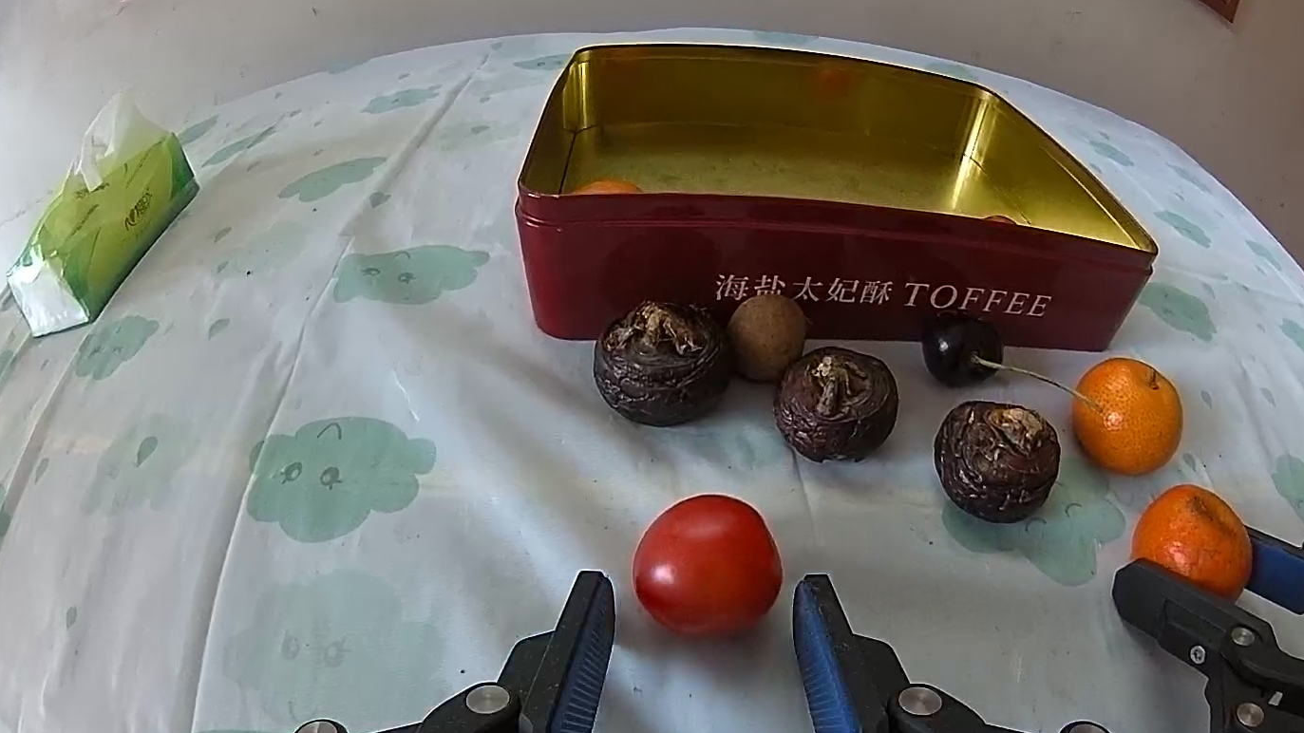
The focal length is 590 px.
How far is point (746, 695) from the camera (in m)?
0.119
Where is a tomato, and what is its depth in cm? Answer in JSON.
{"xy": [705, 563], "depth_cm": 11.3}
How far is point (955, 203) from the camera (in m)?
0.265
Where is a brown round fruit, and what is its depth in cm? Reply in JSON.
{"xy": [994, 451], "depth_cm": 14.1}
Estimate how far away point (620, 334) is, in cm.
15.9
